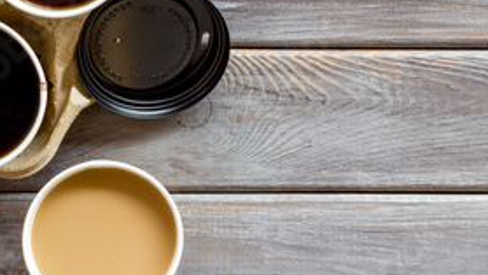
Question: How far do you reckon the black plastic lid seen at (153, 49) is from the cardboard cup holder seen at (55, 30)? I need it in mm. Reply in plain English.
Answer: I'd say 58 mm.

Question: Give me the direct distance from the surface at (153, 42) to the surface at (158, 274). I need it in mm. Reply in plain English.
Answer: 137 mm or so.

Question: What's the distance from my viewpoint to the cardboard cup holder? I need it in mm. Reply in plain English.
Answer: 578 mm or so.

